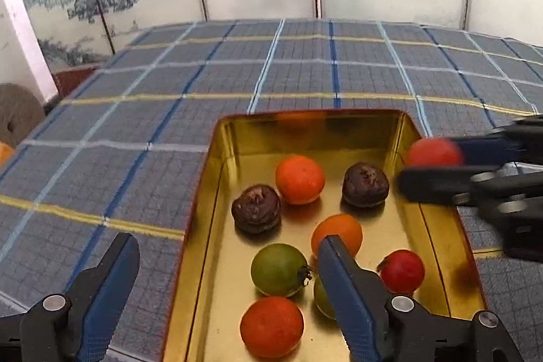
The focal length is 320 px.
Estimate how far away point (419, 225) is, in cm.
22.0
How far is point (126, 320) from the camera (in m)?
0.201
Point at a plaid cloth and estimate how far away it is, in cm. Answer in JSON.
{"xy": [116, 159], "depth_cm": 34.9}
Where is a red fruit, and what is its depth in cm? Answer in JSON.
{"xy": [401, 270], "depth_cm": 17.0}
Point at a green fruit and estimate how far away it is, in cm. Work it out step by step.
Position in the image: (278, 268)
Endpoints: (256, 287), (301, 252)
Apparent span = sqrt((301 - 256)^2 + (287 - 252)^2) = 57 px
Actual span ≈ 3.5 cm
Distance from the camera = focal length * actual span / apparent span = 320 * 3.5 / 57 = 19.6 cm
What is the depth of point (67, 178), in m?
0.337
